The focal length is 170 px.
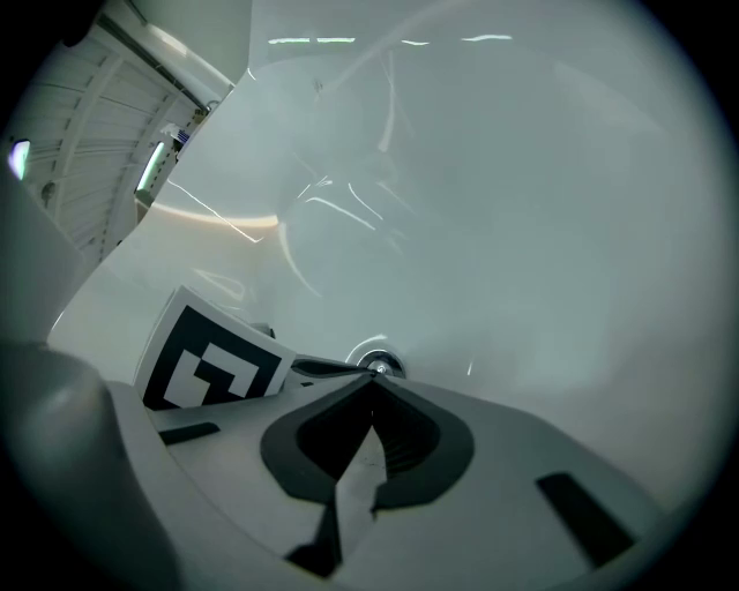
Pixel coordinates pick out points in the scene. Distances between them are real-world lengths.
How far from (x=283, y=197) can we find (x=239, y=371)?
0.693 m

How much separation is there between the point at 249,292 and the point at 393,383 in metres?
0.517

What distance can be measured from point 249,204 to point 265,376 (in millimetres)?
757

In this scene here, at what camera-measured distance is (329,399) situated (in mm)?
72

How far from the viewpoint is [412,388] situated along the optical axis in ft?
0.267

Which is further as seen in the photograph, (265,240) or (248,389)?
(265,240)

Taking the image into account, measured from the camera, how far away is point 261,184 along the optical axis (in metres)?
0.539

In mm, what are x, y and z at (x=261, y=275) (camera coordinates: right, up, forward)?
(-332, 53, 473)

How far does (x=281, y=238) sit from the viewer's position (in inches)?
20.15

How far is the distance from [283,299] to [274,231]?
36.4 cm

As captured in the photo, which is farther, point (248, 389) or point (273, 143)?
point (273, 143)

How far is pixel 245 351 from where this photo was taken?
0.223 feet

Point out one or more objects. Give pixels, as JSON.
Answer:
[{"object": "stopper", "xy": [380, 365]}]

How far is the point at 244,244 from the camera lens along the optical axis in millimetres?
555

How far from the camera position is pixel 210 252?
465 millimetres

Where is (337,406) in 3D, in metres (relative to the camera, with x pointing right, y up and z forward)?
(-0.015, -0.051, 0.069)

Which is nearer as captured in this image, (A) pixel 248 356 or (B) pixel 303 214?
(A) pixel 248 356

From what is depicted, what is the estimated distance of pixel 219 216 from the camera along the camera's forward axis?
0.530m
